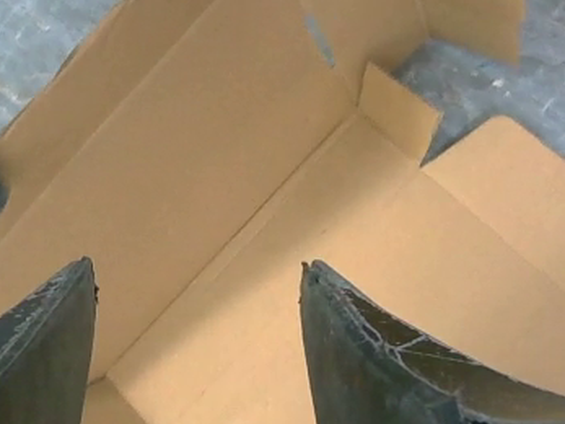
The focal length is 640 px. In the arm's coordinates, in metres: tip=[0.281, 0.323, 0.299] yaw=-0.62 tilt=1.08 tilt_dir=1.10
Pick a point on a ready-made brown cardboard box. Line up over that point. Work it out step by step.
Ready-made brown cardboard box: at (227, 137)
Where the gripper would land: (312, 300)
Gap right in the picture ~ -0.033 m
Gap up in the picture ~ 0.084 m
Picture right, in the arm's axes = (cos(yaw), sin(yaw)) = (cos(-0.62), sin(-0.62)) = (0.814, -0.581)
Picture up, in the arm's axes = (-sin(yaw), cos(yaw)) = (0.581, 0.814)
Move = gap right * picture right + gap up * picture up = -0.033 * (0.814, -0.581) + 0.084 * (0.581, 0.814) = (0.022, 0.088) m
New position = tip + move = (0.281, 0.323) + (0.022, 0.088) = (0.303, 0.411) m
Length of the move = sqrt(0.022**2 + 0.088**2) = 0.091 m
Lined up to begin with (within 0.02 m)? 0.091 >= 0.02, so no
